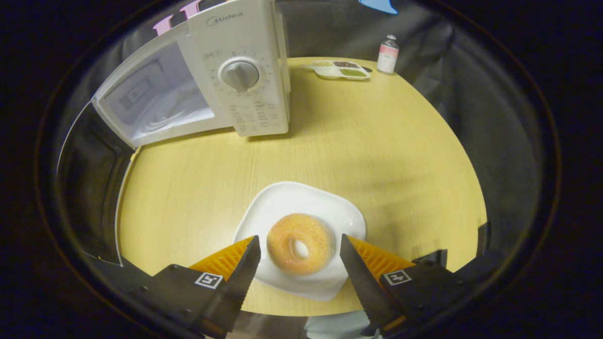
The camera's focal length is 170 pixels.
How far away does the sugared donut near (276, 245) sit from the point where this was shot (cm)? 13.9 cm.
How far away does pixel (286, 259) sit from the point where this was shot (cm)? 13.1 cm.
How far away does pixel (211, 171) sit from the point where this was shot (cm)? 21.7 cm.
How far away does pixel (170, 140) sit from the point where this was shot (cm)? 27.0 cm.
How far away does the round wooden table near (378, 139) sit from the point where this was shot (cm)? 22.6 cm.
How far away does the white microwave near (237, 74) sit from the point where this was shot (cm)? 12.2 cm.
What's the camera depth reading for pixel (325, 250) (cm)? 13.5 cm.
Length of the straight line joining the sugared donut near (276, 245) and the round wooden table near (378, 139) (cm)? 21.7 cm.
